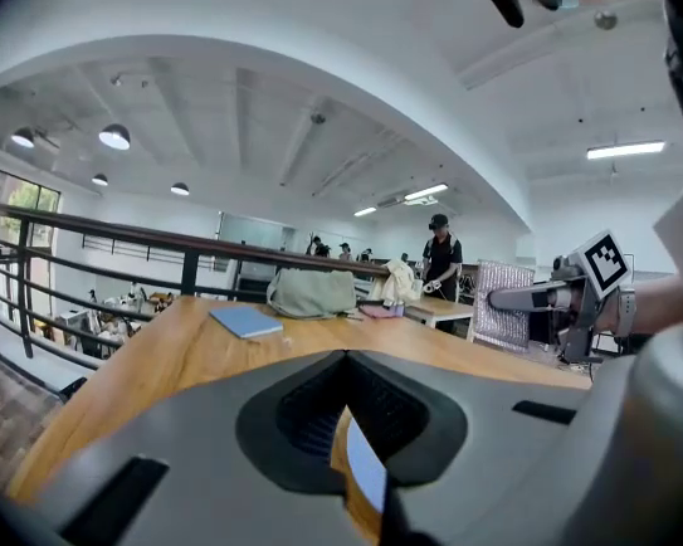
sensor-to-scrubber at (503, 303) distance	0.20 metres
nearer of the surface at (372, 195) and the surface at (365, 140)	The surface at (365, 140)
farther from viewpoint the surface at (416, 159) vs the surface at (481, 278)	The surface at (416, 159)
the surface at (472, 228) z-depth	4.00 metres
nearest to cam (the surface at (496, 136)|the surface at (243, 127))	The surface at (496, 136)
Euclidean distance the scrubber at (503, 303) to the surface at (365, 140)	4.01 metres
the surface at (472, 228) / the surface at (243, 127) distance	5.74 metres
